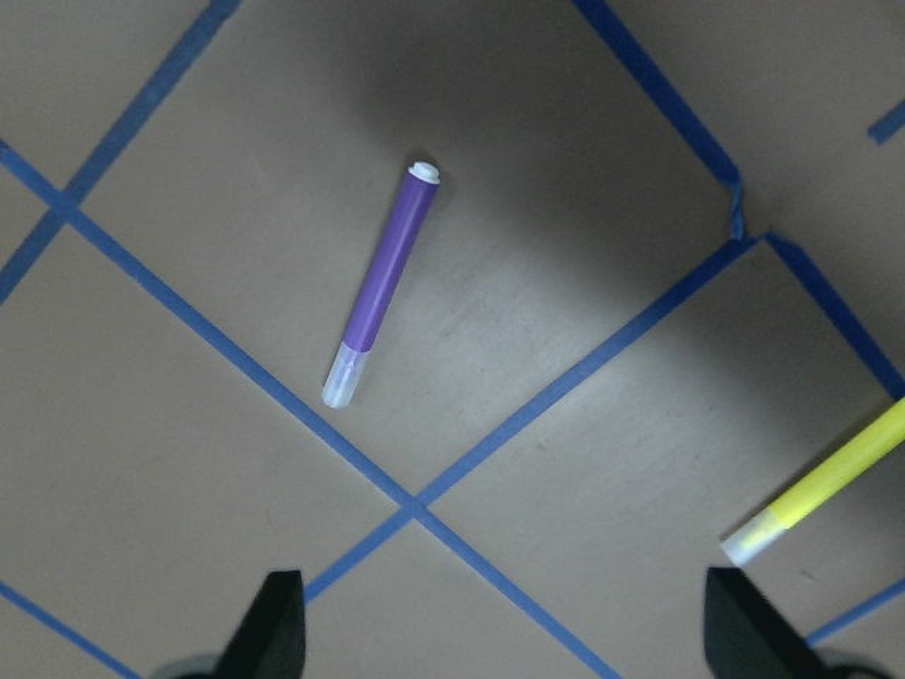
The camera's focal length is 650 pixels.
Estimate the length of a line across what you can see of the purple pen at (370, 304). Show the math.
Physical size: about 13.6 cm
Edge pixels: (329, 406), (429, 162)
Apparent size = sqrt((429 - 329)^2 + (406 - 162)^2) = 264 px
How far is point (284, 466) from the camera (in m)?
0.371
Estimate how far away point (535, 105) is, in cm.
29.4
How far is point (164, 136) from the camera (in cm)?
30.4
